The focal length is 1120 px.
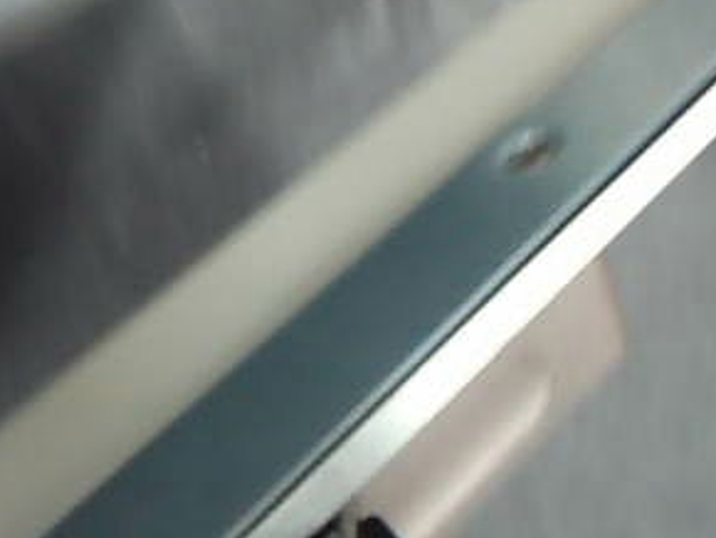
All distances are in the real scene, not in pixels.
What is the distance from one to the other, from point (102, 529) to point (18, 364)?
1.72 inches

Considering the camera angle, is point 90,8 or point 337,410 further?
point 90,8

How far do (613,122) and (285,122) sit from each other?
0.06 m

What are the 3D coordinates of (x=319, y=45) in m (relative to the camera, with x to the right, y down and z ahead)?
(-0.006, -0.037, 0.187)

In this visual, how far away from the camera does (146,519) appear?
0.11 metres

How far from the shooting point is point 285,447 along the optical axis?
11.0cm

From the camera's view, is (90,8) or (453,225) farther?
(90,8)

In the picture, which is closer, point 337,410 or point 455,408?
point 337,410

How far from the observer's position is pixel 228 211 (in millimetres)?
154

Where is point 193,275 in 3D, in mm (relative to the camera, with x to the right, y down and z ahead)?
(-21, 1, 143)

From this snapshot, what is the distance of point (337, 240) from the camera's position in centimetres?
13.6

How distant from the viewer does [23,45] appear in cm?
23.6

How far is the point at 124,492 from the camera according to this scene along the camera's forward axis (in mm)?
115

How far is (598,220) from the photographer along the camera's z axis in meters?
0.12

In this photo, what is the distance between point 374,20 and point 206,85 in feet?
0.11

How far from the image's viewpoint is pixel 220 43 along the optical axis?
0.683 feet

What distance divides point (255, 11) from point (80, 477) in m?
0.12

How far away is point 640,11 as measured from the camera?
147 mm

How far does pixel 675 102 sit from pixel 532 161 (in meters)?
0.02

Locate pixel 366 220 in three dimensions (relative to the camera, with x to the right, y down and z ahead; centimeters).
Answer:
(0.1, -0.6, 13.7)

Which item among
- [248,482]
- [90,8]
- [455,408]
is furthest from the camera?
[90,8]

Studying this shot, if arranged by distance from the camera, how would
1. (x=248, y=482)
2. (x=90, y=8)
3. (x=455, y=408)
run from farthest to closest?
(x=90, y=8) → (x=455, y=408) → (x=248, y=482)

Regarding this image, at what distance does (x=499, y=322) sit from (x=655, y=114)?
0.03m
